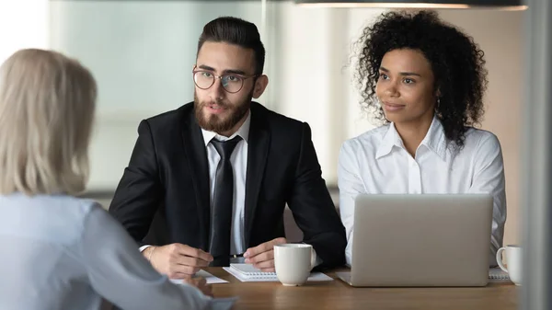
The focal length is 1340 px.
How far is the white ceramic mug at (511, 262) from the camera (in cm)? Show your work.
Edges: (516, 245), (516, 285)
Physical size ≈ 8.9 cm
Apparent size = 285 − 245 = 40 px
Distance from the camera = focal length × physical size ÷ apparent size = 1340 × 8.9 ÷ 40 = 298.1 cm
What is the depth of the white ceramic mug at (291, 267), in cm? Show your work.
Edges: (293, 243), (293, 285)
Physical size ≈ 9.2 cm
Apparent size = 285 − 243 = 42 px
Distance from the camera = focal length × physical size ÷ apparent size = 1340 × 9.2 ÷ 42 = 293.5 cm
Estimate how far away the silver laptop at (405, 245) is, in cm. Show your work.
Edges: (350, 239), (491, 239)
Physical size ≈ 30.1 cm
Apparent size = 491 − 350 = 141 px
Distance from the camera = focal length × physical size ÷ apparent size = 1340 × 30.1 ÷ 141 = 286.1 cm
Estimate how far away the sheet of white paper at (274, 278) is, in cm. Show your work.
Edges: (228, 273), (333, 279)
Physical size ≈ 23.4 cm
Apparent size = √((333 − 228)² + (279 − 273)²) = 105 px
Distance from the camera = focal length × physical size ÷ apparent size = 1340 × 23.4 ÷ 105 = 298.6 cm
